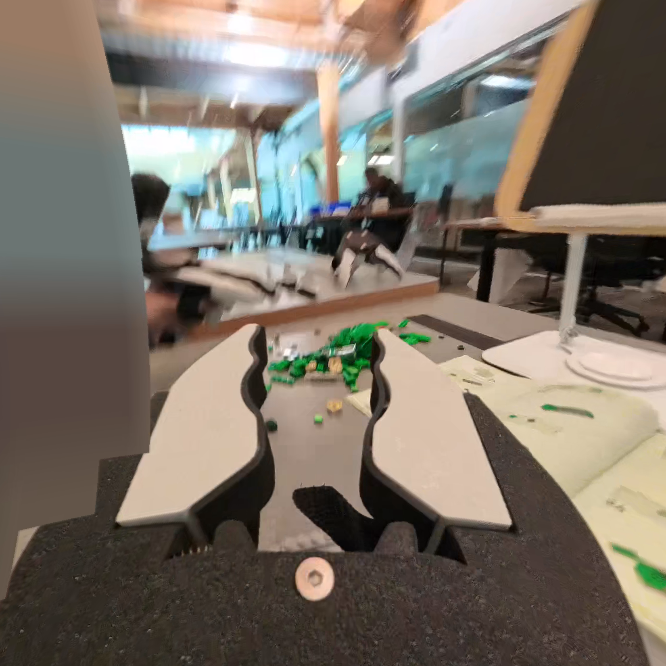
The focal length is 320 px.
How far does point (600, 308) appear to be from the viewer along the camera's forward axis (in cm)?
217.5

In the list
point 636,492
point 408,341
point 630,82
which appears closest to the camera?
point 636,492

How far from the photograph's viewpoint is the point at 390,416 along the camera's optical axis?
83 millimetres

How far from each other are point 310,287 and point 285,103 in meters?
5.48

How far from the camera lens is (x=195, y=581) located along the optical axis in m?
0.04

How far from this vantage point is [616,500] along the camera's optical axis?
20.7 cm

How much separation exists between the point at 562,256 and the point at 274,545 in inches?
94.31

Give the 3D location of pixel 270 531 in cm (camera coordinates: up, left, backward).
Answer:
(-12.8, 4.1, -19.7)

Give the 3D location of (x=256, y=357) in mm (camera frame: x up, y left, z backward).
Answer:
(-9, 26, -104)

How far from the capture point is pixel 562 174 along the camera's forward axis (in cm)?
37.3

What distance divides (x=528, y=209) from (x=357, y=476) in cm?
36.2

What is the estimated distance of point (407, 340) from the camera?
1.575ft

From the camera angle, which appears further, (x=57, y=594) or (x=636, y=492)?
(x=636, y=492)

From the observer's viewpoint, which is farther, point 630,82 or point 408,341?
point 408,341

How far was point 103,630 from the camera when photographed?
0.04 m

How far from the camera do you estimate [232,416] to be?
0.264ft

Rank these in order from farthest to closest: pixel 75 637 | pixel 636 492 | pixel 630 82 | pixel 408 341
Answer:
pixel 408 341 → pixel 630 82 → pixel 636 492 → pixel 75 637

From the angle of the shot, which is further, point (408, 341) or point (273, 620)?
point (408, 341)

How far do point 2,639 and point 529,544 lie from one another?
84mm

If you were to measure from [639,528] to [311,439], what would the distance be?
0.716 ft

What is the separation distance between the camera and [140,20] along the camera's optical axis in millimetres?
3648

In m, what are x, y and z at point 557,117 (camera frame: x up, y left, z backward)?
(0.232, -0.243, -0.387)
